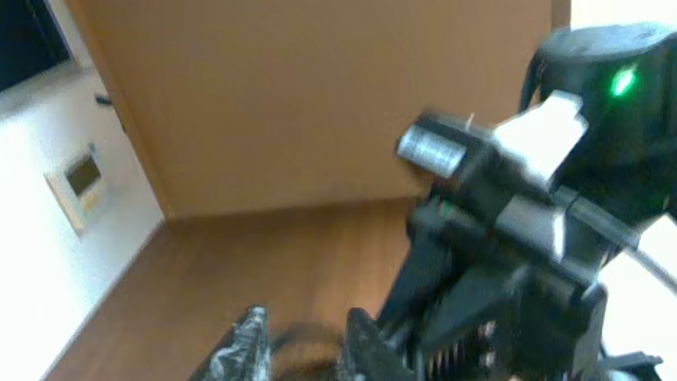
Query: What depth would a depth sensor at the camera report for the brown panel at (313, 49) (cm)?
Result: 81.9 cm
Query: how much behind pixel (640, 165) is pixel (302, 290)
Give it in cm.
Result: 52.9 cm
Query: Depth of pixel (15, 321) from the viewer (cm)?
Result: 68.5 cm
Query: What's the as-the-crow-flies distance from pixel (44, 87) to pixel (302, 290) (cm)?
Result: 58.6 cm
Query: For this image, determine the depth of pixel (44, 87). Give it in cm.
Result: 80.3 cm
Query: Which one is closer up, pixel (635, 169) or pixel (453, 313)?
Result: pixel (453, 313)
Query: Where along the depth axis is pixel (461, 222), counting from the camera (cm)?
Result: 23.7 cm
